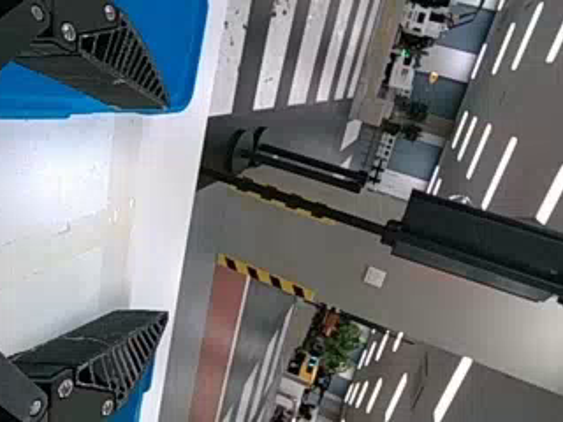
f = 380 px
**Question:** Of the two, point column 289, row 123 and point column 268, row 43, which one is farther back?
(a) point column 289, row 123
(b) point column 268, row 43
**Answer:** (a)

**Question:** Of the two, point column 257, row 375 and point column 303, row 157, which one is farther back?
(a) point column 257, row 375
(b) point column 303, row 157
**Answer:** (a)

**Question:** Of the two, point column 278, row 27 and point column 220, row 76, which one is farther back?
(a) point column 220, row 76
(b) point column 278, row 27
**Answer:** (b)

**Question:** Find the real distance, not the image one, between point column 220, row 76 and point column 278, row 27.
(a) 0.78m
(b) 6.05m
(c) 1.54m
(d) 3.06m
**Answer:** (a)

